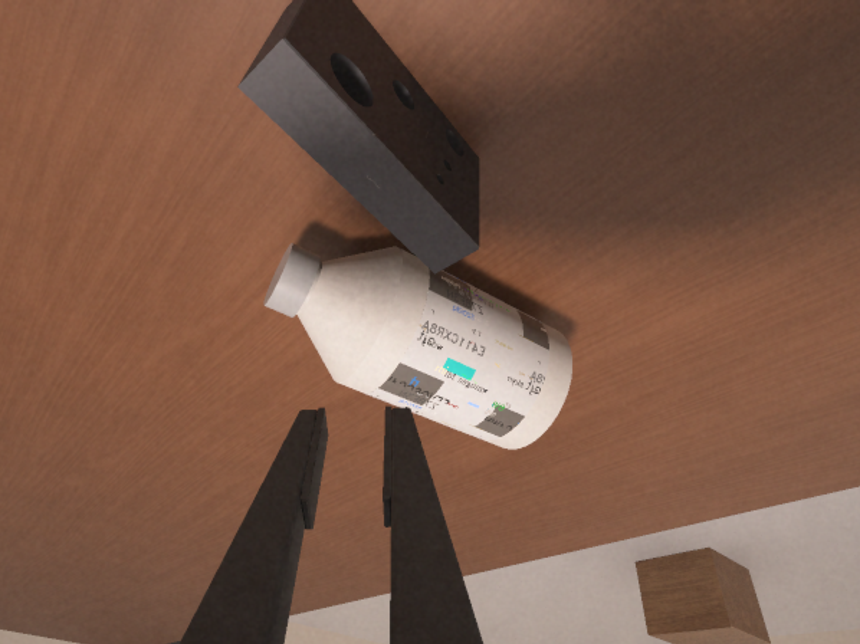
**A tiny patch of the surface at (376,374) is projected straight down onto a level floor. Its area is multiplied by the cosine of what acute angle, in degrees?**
7 deg

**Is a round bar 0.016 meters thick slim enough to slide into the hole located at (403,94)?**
no

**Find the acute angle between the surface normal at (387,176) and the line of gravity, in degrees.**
0 deg

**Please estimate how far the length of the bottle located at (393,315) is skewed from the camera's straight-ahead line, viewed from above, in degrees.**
60 deg

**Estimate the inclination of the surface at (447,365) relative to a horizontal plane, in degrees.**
38 deg

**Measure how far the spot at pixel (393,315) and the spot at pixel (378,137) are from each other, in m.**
0.078 meters

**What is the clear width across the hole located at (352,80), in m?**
0.017 meters

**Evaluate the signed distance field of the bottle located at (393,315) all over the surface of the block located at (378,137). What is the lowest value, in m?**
0.024 meters

